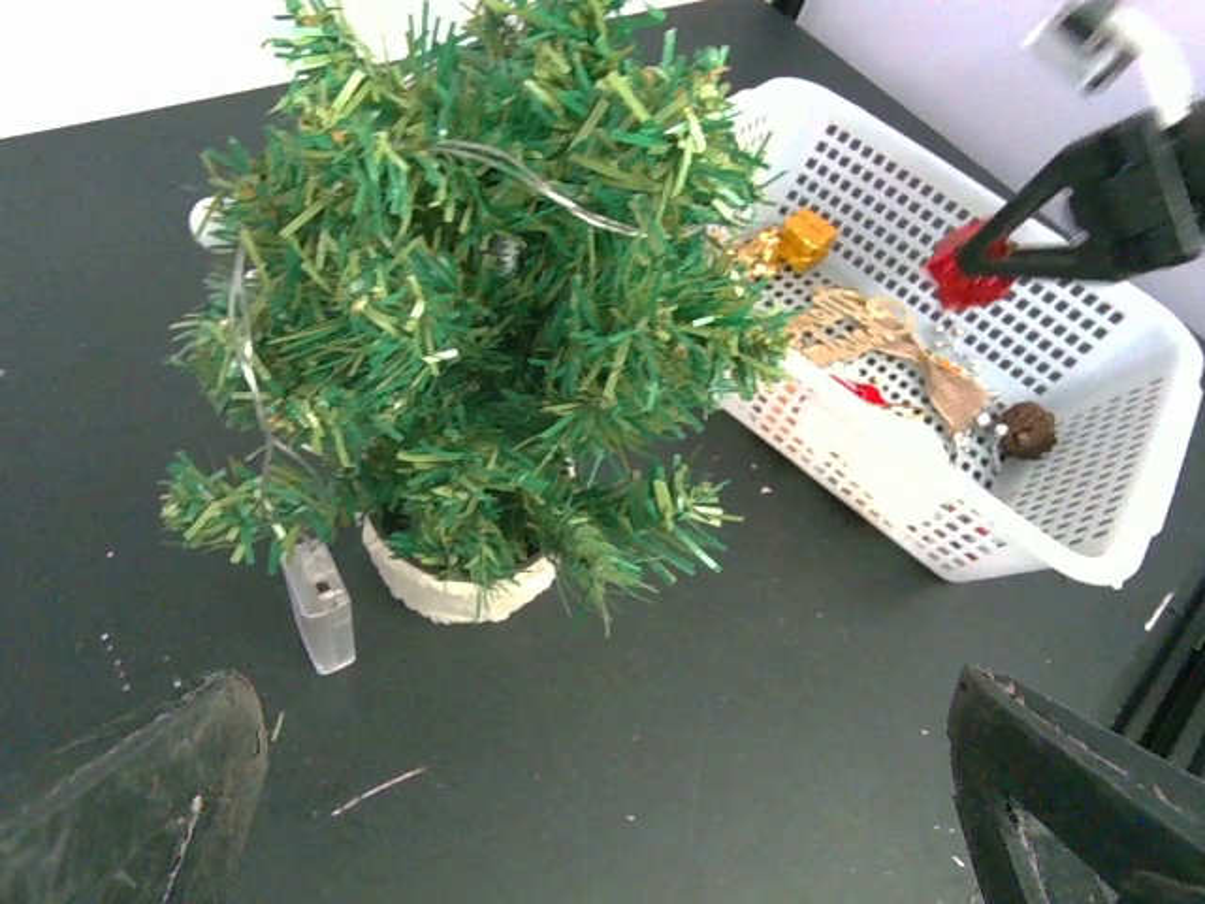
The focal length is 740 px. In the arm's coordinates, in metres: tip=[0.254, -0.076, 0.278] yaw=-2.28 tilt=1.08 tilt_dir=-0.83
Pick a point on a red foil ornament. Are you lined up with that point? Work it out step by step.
Red foil ornament: pixel (961, 292)
Going straight down, the gripper lands at: (466, 895)
Offset right in the image: about 0.223 m
Offset up in the image: about 0.280 m
Image right, in the arm's axes = (cos(yaw), sin(yaw)) = (cos(-2.28), sin(-2.28)) = (-0.651, -0.759)
Image up, in the arm's axes = (-sin(yaw), cos(yaw)) = (0.759, -0.651)
Move = offset right * image right + offset up * image up = 0.223 * (-0.651, -0.759) + 0.280 * (0.759, -0.651) = (0.067, -0.352) m
Goal = tip + move = (0.254, -0.076) + (0.067, -0.352) = (0.321, -0.428) m
Distance to move = sqrt(0.067^2 + (-0.352)^2) = 0.358 m
Lined up (within 0.02 m)? 0.358 >= 0.02, so no
